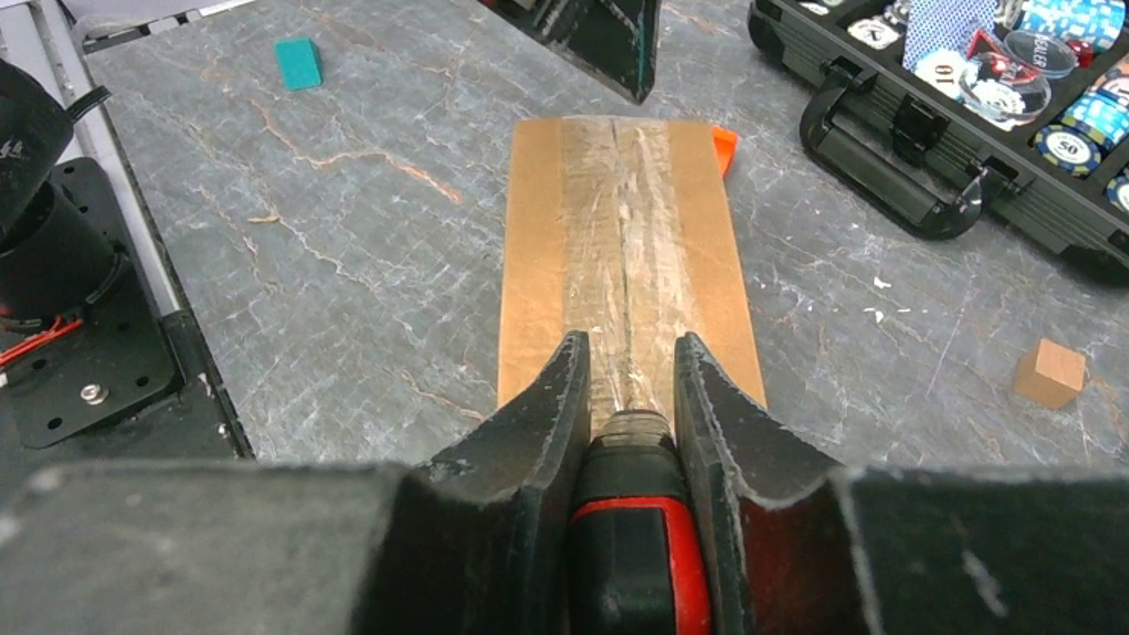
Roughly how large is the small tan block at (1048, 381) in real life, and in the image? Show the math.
Actual size ≈ 3.3 cm
Endpoints: (1040, 401), (1063, 346)
Apparent size = sqrt((1063 - 1040)^2 + (401 - 346)^2) = 60 px
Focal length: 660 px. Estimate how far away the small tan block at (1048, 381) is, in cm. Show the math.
Depth = focal length * actual size / apparent size = 660 * 3.3 / 60 = 36.3 cm
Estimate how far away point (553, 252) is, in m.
0.270
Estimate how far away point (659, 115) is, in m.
0.493
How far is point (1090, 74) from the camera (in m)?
0.462
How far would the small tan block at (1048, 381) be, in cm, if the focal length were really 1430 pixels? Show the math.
Depth = focal length * actual size / apparent size = 1430 * 3.3 / 60 = 78.7 cm
